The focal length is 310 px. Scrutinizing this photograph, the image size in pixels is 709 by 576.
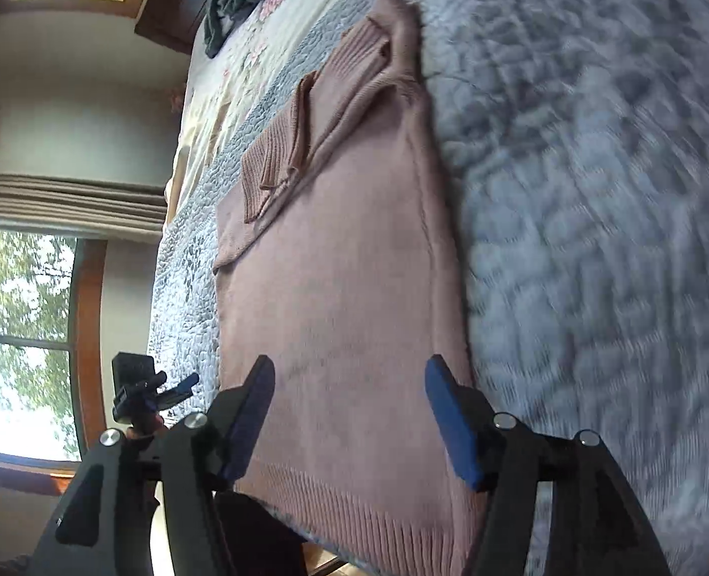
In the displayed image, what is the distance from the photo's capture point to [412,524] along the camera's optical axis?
0.191 metres

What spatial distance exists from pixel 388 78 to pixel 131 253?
1.746 meters

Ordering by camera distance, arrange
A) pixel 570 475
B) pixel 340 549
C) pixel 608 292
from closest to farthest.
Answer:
1. pixel 570 475
2. pixel 608 292
3. pixel 340 549

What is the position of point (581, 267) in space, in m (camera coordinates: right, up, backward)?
(0.116, 0.010, -0.126)

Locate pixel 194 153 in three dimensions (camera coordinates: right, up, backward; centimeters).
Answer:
(-54.2, 45.5, -87.5)

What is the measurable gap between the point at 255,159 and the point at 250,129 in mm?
201

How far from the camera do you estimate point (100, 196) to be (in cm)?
119.2

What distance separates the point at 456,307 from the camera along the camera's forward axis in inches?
6.95

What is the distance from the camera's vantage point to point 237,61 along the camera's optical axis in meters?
0.708

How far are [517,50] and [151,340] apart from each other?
126.0cm

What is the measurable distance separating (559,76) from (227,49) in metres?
1.193

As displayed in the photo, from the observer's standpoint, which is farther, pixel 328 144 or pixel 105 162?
pixel 105 162

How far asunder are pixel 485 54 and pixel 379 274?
0.627 ft

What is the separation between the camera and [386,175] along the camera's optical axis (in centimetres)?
23.1

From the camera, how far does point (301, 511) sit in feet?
1.016

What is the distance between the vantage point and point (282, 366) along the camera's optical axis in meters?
0.347

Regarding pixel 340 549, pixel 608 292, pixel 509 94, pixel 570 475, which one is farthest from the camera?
pixel 340 549

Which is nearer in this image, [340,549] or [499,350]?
[499,350]

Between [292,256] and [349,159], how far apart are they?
13.1 cm

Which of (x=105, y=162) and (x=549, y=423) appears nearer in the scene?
(x=549, y=423)

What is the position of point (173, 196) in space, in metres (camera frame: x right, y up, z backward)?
(-0.652, 0.330, -0.946)

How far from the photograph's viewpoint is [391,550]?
0.669 ft

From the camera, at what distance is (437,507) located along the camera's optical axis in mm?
174
